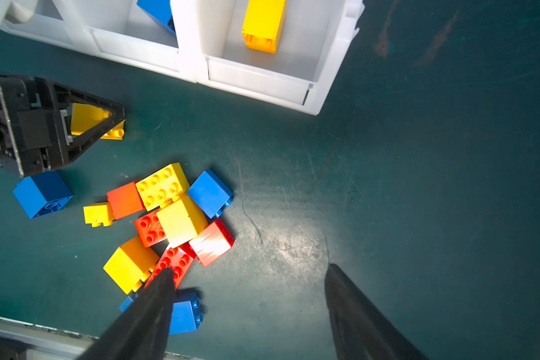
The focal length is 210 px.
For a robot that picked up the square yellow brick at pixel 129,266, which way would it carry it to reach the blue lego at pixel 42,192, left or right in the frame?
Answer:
left
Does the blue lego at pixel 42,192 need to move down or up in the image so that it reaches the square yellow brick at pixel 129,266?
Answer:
down
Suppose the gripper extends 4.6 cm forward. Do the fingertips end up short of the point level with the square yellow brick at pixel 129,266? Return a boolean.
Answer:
true
